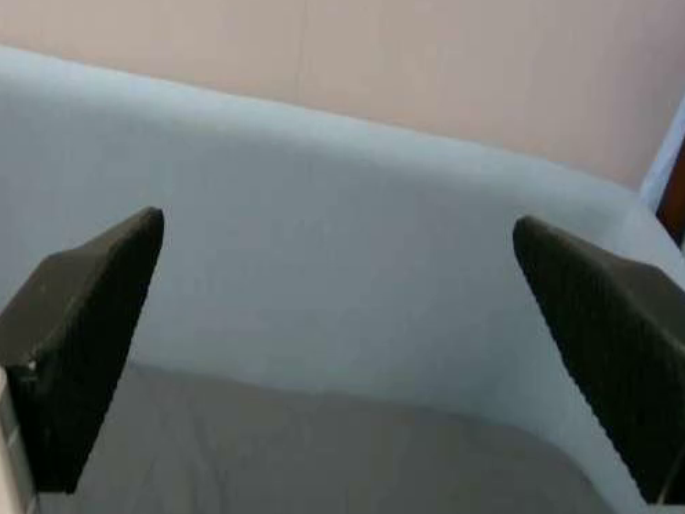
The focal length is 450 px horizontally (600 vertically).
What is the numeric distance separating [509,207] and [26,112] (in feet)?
2.71

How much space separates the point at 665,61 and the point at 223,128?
31.01 inches

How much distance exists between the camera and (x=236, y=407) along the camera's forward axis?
29.95 inches

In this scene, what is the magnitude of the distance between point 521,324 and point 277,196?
1.590ft

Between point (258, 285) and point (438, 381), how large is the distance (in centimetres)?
37.5

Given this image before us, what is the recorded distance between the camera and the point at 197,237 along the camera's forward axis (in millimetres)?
764

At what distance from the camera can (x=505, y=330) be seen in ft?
2.84

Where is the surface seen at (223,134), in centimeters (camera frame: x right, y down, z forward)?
(-20.0, -15.4, 73.0)

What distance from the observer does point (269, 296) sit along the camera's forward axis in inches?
31.88

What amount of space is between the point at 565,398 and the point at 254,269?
0.61 meters

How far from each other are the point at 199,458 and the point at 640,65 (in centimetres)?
90.3

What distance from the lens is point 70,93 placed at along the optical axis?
678 millimetres

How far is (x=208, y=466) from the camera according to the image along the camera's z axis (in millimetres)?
649

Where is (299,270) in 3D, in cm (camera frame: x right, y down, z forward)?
(-7.8, 1.8, 80.1)

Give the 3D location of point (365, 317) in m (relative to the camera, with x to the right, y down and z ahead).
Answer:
(0.041, 0.084, 0.838)

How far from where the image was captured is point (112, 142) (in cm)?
70.7

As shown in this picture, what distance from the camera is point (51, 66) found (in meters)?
0.67

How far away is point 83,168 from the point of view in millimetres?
716
